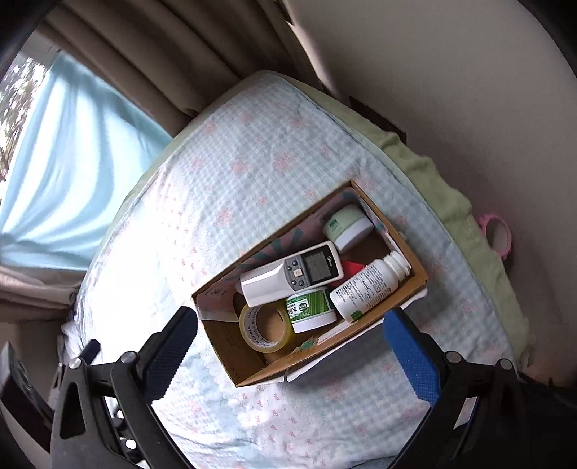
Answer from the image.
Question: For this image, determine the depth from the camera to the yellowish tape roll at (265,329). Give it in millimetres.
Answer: approximately 388 mm

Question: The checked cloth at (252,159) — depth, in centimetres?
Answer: approximately 46.5 cm

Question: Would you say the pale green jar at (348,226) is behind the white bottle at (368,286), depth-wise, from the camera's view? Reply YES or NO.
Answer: YES

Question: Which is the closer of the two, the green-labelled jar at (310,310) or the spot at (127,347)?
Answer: the green-labelled jar at (310,310)

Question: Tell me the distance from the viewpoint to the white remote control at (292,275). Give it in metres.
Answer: approximately 0.321 m

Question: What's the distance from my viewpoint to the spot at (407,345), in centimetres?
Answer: approximately 8.4 cm

